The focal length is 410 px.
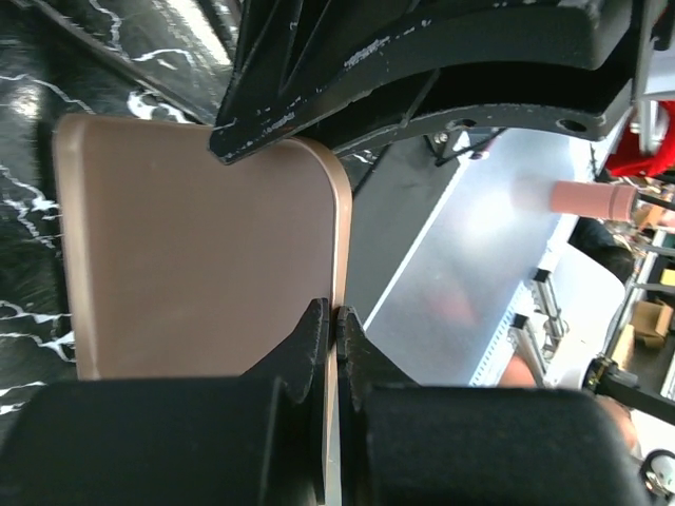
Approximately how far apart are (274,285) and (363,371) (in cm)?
7.9

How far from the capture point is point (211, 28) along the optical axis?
295mm

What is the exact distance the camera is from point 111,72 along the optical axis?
25.8 cm

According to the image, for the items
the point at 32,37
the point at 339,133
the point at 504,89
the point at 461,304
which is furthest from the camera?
the point at 461,304

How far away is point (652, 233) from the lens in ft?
11.106

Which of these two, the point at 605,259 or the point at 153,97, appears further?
the point at 605,259

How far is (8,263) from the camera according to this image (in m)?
0.244

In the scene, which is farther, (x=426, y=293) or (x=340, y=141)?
(x=426, y=293)

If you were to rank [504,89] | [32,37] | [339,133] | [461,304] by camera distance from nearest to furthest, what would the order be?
[504,89] < [339,133] < [32,37] < [461,304]

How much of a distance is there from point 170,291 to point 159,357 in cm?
3.8

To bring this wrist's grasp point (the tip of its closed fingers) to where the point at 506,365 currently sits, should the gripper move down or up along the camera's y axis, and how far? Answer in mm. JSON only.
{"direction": "down", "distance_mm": 199}

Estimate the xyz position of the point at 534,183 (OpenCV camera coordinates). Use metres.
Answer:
(0.352, -0.132, 0.738)

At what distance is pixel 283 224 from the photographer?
0.491 ft

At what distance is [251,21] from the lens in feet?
0.418

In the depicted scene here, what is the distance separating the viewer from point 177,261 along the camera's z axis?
17.6cm

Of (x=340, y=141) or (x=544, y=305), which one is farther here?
(x=544, y=305)

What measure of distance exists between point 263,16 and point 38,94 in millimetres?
187

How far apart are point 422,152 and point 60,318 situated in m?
0.396

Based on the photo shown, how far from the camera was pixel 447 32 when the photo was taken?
9.0 cm

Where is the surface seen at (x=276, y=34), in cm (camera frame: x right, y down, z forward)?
(-1.9, -6.9, 12.7)

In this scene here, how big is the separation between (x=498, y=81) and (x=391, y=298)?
0.411 meters

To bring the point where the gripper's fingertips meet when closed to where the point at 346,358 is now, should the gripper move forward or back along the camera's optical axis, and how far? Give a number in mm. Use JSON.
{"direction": "back", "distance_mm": 51}

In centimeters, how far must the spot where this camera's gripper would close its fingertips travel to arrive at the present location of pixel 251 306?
3.8

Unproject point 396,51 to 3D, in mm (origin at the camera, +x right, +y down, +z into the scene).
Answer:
(14, -50, 100)

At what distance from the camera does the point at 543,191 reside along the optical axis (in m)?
0.776

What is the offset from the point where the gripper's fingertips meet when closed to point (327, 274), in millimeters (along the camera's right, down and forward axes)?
(-2, -13, -4)

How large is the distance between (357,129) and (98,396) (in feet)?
0.395
